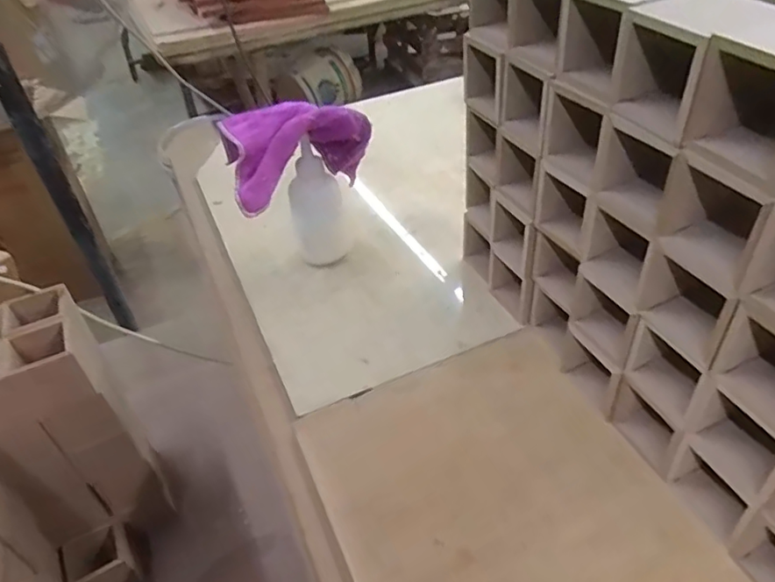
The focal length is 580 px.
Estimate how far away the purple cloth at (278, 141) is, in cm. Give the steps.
Edge pixels: (227, 162), (371, 123)
True span: about 14.9 cm
Apparent span = sqrt((371 - 227)^2 + (162 - 123)^2) = 149 px
Distance from the camera = focal length * true span / apparent span = 580 * 14.9 / 149 = 58.0 cm
